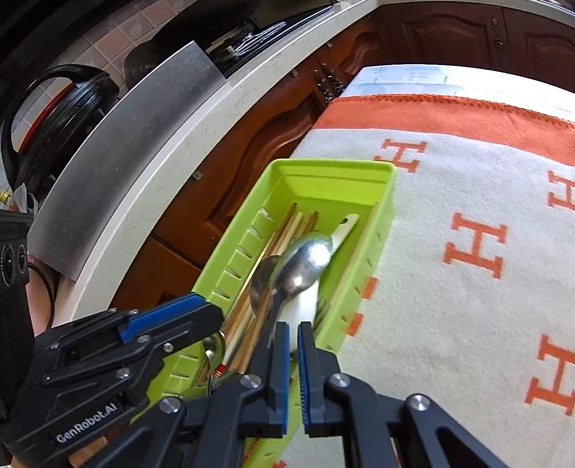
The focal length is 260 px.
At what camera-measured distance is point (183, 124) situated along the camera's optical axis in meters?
0.31

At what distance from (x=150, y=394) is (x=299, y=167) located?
235 millimetres

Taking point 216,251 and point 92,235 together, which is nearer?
point 216,251

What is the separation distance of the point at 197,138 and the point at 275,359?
0.877 ft

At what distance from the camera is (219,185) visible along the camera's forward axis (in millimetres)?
342

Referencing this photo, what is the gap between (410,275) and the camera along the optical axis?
166mm

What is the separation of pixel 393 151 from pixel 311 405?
239 mm

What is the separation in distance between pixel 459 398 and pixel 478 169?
0.603 ft

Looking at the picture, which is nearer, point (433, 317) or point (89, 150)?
point (433, 317)

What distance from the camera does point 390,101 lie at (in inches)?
11.20

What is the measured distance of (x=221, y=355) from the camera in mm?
187

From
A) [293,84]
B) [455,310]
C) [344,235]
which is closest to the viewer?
[455,310]

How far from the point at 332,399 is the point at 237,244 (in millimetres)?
166

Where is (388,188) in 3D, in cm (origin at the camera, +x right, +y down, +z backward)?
(6.5, -3.0, -15.7)

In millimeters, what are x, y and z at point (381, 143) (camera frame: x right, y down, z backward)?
(98, -97, -249)

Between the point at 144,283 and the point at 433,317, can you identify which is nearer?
the point at 433,317

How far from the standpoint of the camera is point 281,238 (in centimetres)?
23.4

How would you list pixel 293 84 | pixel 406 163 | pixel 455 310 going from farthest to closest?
pixel 293 84, pixel 406 163, pixel 455 310

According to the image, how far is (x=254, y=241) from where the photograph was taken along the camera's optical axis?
0.757ft

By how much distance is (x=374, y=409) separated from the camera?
5.9 cm

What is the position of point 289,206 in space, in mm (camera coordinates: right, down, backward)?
(2, -27, -254)

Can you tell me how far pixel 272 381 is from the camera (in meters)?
0.07

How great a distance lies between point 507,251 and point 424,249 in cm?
6.6
